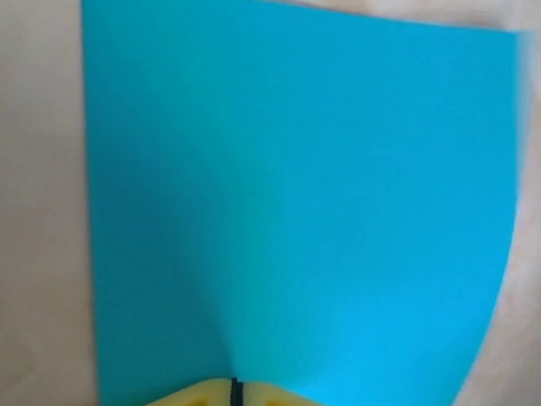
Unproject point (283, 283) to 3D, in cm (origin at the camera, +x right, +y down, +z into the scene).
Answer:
(0.3, 1.6, 9.9)

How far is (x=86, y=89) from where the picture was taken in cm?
7.1

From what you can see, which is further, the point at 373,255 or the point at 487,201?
the point at 487,201

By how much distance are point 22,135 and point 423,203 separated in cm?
8.6

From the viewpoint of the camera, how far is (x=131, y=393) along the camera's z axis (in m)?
0.09

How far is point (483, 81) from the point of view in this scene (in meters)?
0.12

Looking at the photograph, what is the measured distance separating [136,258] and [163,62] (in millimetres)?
31

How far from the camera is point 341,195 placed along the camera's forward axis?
0.10m

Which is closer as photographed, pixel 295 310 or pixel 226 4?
pixel 226 4

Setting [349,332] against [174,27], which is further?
[349,332]

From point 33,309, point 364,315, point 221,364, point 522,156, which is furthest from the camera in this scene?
point 522,156

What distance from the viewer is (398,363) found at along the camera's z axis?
126 mm

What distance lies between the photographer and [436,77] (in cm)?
11.2

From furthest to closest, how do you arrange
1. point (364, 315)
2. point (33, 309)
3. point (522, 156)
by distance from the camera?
point (522, 156) > point (364, 315) > point (33, 309)

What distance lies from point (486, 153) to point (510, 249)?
3.4cm

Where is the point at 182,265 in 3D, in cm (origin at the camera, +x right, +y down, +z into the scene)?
(-1.5, 1.1, 8.5)

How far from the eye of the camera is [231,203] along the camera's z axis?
0.09 m

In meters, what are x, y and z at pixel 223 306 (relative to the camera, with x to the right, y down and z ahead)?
(-0.009, 0.019, 0.092)

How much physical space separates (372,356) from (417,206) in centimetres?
3.7

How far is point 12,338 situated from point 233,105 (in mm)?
50

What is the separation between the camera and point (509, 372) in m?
0.16

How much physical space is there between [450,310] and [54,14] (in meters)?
0.12

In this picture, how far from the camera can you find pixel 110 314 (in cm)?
8.0
